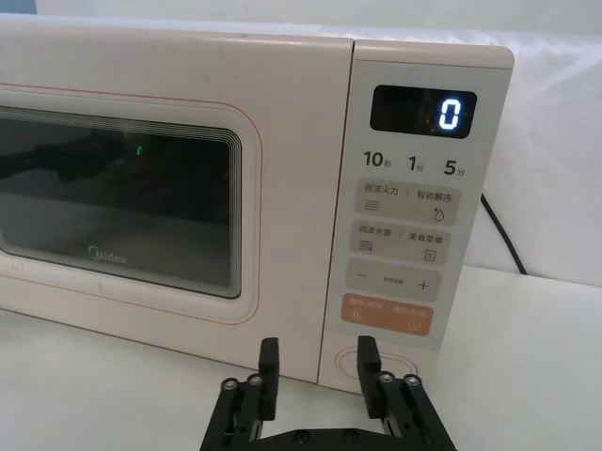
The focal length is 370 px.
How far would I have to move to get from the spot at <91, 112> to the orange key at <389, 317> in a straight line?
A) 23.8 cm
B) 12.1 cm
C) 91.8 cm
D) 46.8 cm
A

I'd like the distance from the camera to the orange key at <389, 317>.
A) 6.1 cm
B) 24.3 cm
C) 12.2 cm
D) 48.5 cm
B

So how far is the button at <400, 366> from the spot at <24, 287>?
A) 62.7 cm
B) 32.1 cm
B

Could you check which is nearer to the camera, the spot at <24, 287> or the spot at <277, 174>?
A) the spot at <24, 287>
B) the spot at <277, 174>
B

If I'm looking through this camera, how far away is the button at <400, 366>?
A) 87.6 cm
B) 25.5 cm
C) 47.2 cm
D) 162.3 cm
B

